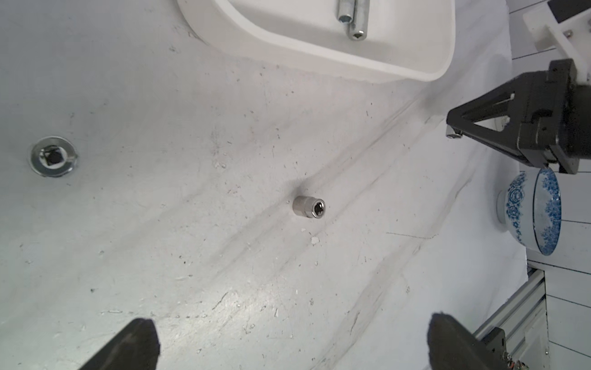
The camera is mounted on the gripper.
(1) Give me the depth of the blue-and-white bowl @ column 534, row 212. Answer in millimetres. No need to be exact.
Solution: 439
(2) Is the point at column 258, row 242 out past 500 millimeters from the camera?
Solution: no
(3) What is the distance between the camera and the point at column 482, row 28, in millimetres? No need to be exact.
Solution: 461
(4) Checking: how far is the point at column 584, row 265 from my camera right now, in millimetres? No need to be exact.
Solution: 555
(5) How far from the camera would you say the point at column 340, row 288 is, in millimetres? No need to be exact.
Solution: 295
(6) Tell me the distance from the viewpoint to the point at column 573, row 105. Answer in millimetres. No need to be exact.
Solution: 231
